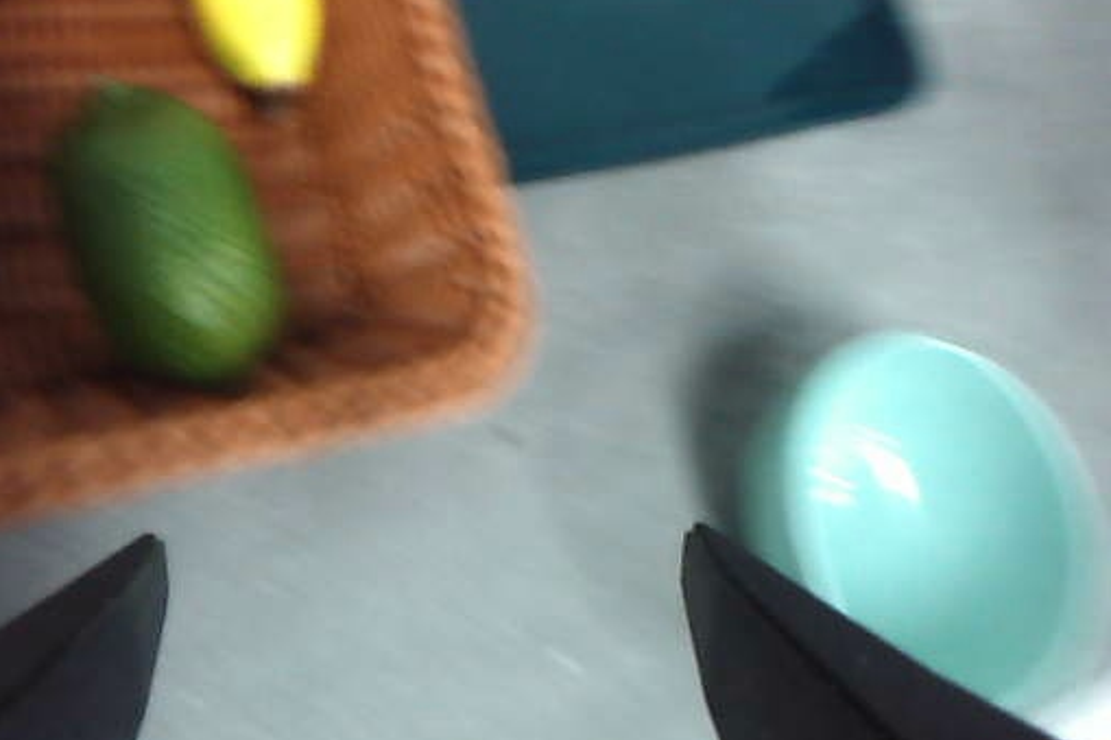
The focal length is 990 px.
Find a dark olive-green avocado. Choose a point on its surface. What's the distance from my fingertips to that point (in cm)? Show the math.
Where the fingertips would meet: at (436, 558), depth ≈ 12.3 cm
Dark olive-green avocado: at (173, 247), depth ≈ 25.1 cm
Forward = object depth − fingertip depth = 25.1 − 12.3 = 12.8 cm
Right of the fingertips ≈ -6.6 cm
Down from the fingertips ≈ -4.8 cm
Total distance = √(forward² + right² + down²) = √(12.8² + (-6.6)² + (-4.8)²) = 15.2 cm
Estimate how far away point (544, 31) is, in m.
0.379
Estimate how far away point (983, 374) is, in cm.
34.4
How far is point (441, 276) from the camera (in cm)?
29.2
